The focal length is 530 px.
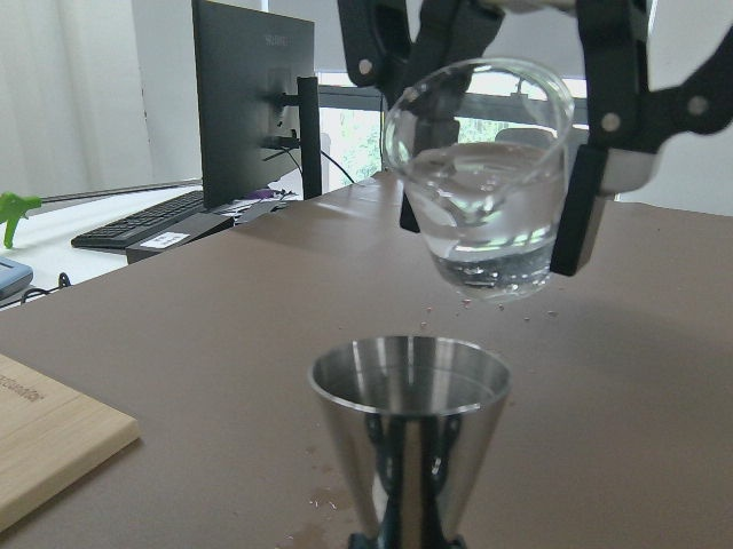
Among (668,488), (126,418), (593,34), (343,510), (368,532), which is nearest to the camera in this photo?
(368,532)

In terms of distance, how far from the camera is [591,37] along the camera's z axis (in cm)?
14.9

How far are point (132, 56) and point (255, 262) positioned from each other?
181.3cm

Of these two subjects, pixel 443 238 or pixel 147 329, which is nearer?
pixel 443 238

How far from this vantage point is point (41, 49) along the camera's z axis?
2212mm

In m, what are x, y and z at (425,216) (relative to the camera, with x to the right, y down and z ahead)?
(0.018, -0.019, 0.168)

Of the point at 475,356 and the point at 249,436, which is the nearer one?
the point at 475,356

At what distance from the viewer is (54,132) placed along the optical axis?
233.8 centimetres

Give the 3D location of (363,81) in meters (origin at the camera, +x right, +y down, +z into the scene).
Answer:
(-0.001, -0.067, 0.183)

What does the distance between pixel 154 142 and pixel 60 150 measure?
474mm

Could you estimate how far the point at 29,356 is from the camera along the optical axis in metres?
0.507

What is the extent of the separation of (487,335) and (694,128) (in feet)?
1.419

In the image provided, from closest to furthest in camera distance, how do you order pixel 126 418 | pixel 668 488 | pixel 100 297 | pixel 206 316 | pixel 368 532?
1. pixel 368 532
2. pixel 668 488
3. pixel 126 418
4. pixel 206 316
5. pixel 100 297

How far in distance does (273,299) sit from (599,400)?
0.371 m

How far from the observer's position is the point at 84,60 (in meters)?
2.231

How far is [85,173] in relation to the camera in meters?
2.448

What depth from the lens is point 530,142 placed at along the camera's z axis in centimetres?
14.9

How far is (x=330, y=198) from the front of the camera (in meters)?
1.107

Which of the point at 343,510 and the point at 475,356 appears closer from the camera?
the point at 475,356

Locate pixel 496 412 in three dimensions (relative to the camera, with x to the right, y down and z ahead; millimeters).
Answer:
(29, 31, 121)

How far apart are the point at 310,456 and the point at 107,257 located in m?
0.798

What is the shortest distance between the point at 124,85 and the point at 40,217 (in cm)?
115.5

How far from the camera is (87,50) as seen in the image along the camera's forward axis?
2.208m
